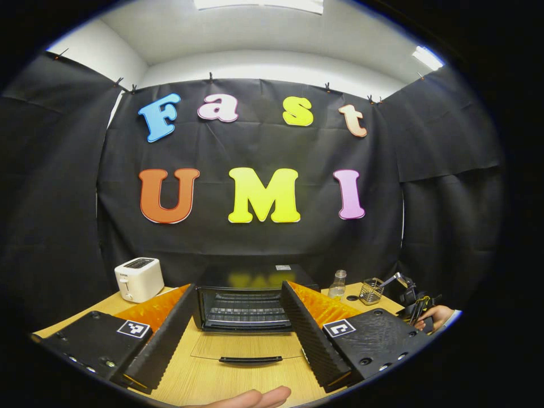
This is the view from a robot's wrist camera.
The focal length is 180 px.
In camera coordinates, the black electric oven seen at 245,278 has a depth of 17.8 inches.
Measured from the camera, the spot at 192,100 is 30.2 inches away.
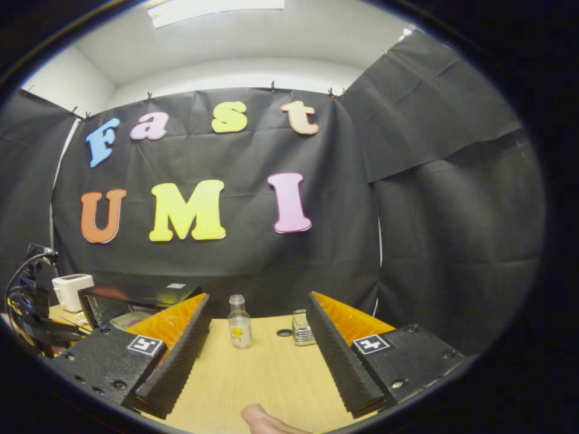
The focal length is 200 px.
In camera coordinates, the oven seen at 133,299 has a depth of 12.7 inches.
Measured from the camera, the spot at 303,179 is 34.6 inches away.
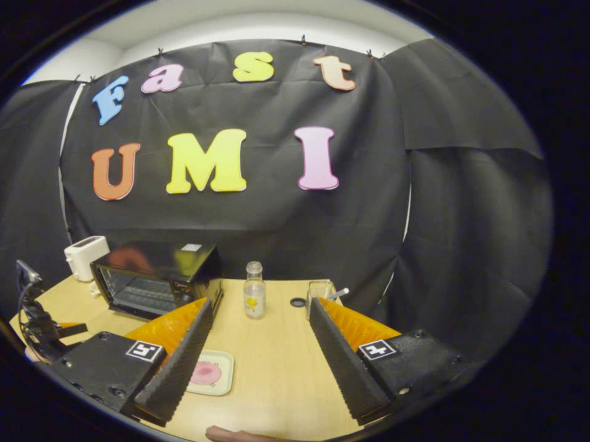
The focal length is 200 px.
In camera coordinates, the spot at 232,131 has a depth of 27.4 inches.
Measured from the camera, the spot at 134,294 is 17.0 inches away.
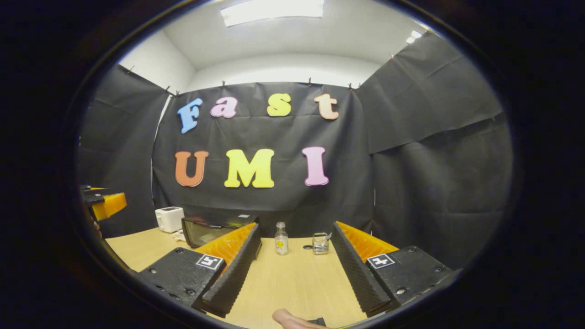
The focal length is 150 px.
In camera coordinates, the oven seen at 208,230 has a depth of 20.0 inches.
Measured from the camera, the spot at 193,154 is 36.6 inches away.
